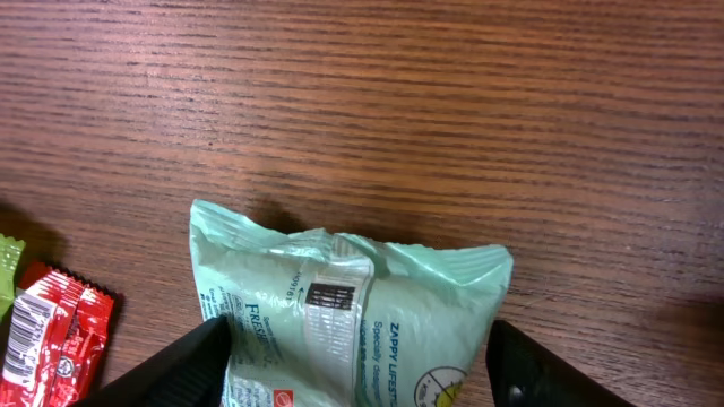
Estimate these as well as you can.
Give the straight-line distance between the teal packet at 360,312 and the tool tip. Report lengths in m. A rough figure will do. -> 0.02 metres.
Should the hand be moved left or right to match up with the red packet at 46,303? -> My answer: left.
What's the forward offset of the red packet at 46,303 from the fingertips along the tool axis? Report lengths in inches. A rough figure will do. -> 1 inch ahead.
